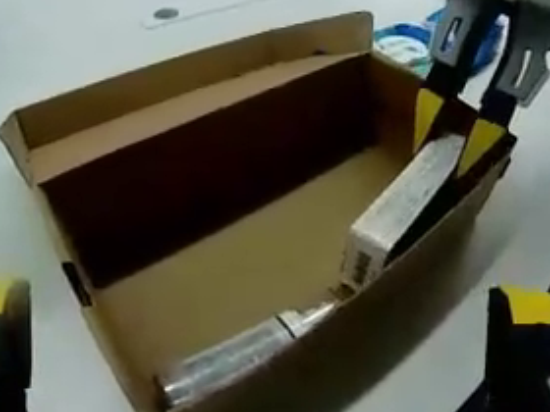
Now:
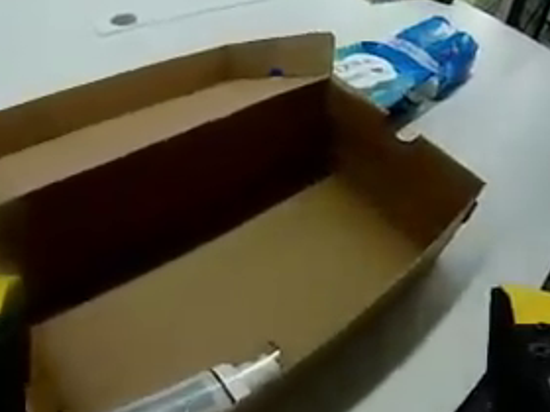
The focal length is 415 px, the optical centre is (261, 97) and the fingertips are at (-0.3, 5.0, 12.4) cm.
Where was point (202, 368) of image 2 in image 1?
[269, 316]
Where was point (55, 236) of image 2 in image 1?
[112, 209]
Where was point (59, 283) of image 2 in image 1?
[120, 250]
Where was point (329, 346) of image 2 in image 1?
[385, 292]
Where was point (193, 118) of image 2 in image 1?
[243, 93]
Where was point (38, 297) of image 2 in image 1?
[96, 266]
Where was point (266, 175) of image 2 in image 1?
[314, 145]
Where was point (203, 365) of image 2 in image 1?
[269, 313]
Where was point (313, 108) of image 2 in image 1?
[356, 80]
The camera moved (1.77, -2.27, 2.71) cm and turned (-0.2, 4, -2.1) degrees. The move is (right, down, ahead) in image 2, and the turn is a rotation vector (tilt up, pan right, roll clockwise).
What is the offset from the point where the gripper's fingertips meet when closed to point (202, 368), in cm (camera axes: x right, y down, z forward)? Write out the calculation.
Match in image 1: (269, 316)
Lens distortion: too large to triangulate
Depth ≈ 21.2 cm
Right of the camera ≈ -3.6 cm
Down from the camera ≈ 16.6 cm
Offset = (right, down, depth) - fingertips = (-3.6, 16.6, 21.2) - (-0.3, 5.0, 12.4) = (-3.3, 11.6, 8.8) cm
Between the fingers? no
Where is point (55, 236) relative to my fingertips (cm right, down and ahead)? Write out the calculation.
Match in image 1: (112, 209)
Lens distortion: too large to triangulate
Depth ≈ 22.4 cm
Right of the camera ≈ -12.7 cm
Down from the camera ≈ 8.6 cm
Offset = (right, down, depth) - fingertips = (-12.7, 8.6, 22.4) - (-0.3, 5.0, 12.4) = (-12.4, 3.6, 10.0) cm
Between the fingers? no
